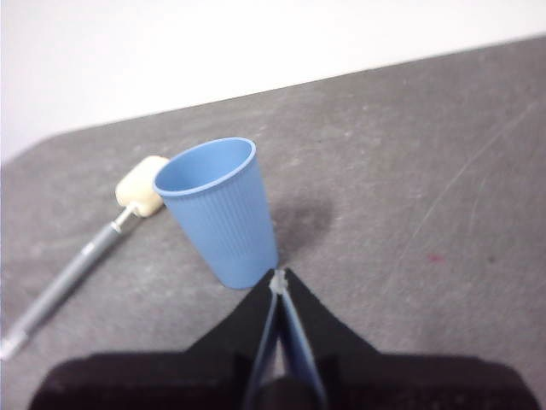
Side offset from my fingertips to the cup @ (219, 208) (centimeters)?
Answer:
left 4.1 centimeters
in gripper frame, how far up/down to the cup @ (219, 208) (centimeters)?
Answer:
down 2.7 centimeters
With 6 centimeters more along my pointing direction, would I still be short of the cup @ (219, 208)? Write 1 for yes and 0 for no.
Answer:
1
